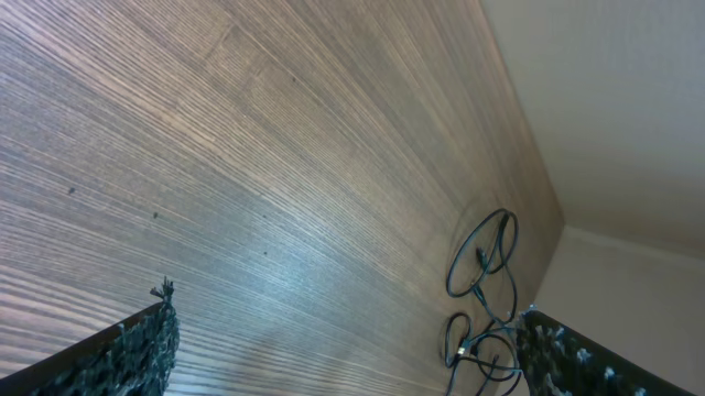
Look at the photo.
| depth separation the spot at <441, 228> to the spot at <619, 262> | 32.1 centimeters |
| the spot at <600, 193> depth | 75.3 centimeters |
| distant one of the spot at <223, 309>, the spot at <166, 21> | the spot at <223, 309> |
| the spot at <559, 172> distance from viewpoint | 76.0 centimeters |
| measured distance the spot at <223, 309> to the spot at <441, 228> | 33.5 centimeters |
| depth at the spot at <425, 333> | 57.5 centimeters |
